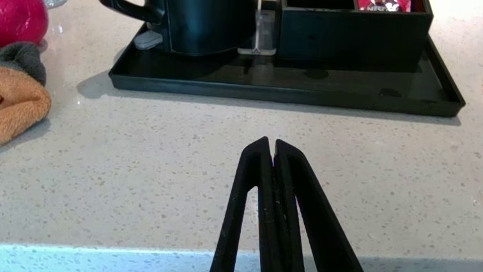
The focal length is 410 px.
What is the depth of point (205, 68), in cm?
47.4
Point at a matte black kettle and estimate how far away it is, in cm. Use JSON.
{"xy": [197, 9], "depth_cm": 44.5}
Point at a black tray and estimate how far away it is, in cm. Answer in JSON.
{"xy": [228, 75], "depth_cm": 46.6}
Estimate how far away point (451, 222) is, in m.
0.31
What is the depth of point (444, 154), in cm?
37.3
